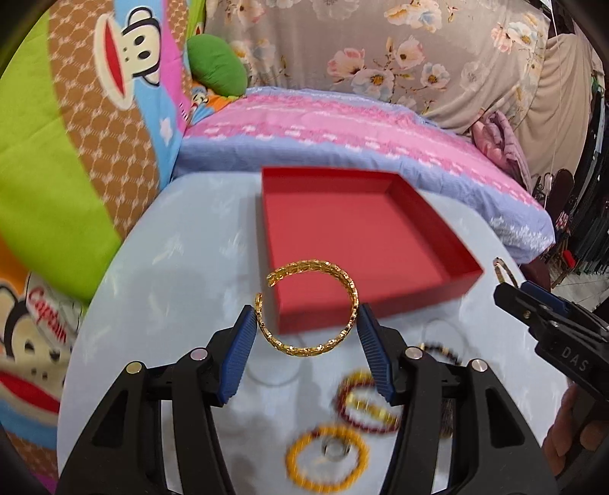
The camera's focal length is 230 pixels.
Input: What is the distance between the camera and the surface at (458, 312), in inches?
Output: 9.2 inches
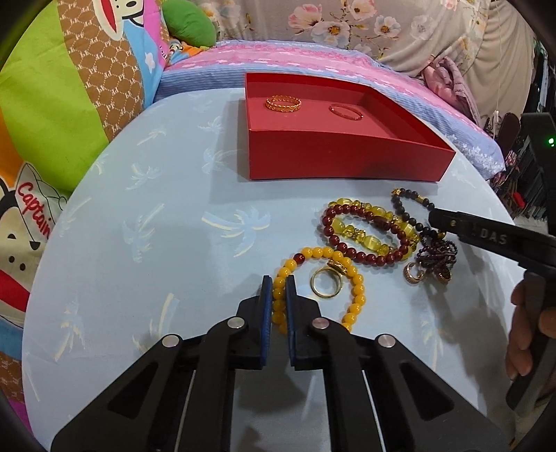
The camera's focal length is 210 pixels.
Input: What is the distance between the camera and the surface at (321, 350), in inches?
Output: 2.6 inches
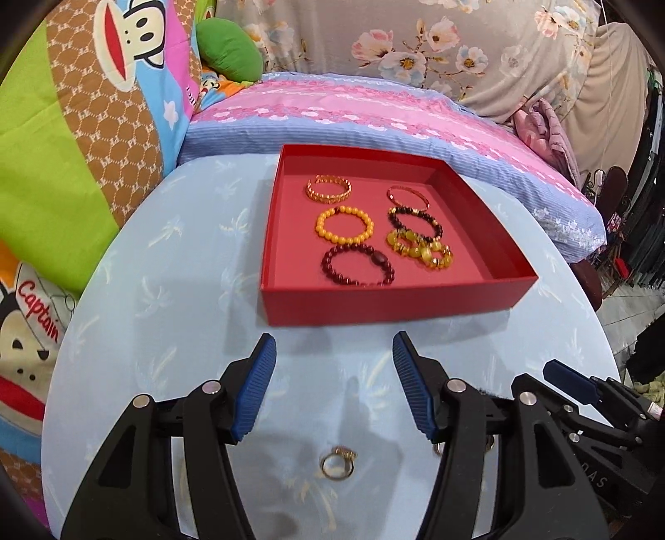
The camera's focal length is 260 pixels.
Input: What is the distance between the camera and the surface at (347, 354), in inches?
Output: 7.1 inches
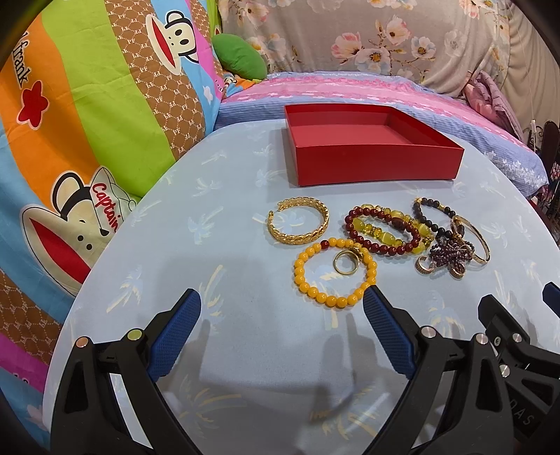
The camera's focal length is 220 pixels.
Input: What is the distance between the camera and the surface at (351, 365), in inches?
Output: 4.2 inches
